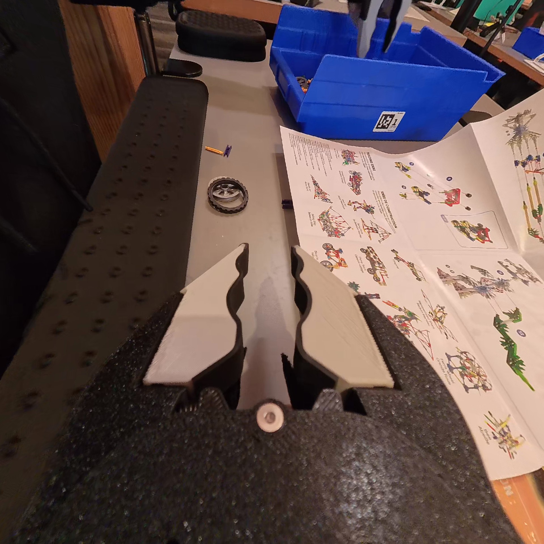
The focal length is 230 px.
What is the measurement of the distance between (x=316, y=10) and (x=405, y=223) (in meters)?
0.391

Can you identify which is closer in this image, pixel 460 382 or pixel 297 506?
pixel 297 506

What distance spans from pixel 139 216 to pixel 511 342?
346 millimetres

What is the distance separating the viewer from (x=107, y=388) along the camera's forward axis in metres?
0.061

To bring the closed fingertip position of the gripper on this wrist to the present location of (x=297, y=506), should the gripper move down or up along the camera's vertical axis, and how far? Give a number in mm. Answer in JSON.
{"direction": "down", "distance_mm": 56}

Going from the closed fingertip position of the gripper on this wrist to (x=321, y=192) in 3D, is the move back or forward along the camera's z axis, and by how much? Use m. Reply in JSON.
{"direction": "forward", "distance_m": 0.114}

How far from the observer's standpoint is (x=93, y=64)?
0.527m

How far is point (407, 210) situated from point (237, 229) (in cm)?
22.1

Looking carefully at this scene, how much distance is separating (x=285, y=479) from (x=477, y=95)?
52.3 centimetres

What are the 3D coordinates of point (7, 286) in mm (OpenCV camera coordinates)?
(-179, 10, 154)

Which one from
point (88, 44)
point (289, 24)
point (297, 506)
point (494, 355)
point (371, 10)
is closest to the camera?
point (297, 506)

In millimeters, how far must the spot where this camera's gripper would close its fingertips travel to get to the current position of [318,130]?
288

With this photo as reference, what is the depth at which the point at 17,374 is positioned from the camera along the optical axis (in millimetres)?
137

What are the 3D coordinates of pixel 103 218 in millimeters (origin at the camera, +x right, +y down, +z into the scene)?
(-150, -48, 204)

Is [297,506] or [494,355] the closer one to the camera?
[297,506]

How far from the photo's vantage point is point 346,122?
344mm

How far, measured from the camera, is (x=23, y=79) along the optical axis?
0.543 feet

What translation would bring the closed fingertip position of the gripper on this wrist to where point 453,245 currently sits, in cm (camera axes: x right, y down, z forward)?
(21.5, -1.7, 11.9)

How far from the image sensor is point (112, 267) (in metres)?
0.181

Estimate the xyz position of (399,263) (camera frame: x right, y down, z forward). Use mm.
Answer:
(130, -9, 232)

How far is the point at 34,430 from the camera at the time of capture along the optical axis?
0.125 meters

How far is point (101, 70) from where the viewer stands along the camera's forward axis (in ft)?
1.763

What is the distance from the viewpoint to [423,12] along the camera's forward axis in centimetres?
75.5

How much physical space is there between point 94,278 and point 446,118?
52.5 cm

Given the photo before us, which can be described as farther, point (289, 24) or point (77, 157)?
point (289, 24)

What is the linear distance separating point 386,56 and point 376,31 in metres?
0.050

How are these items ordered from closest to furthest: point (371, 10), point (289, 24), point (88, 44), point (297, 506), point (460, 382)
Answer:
point (297, 506), point (460, 382), point (371, 10), point (289, 24), point (88, 44)
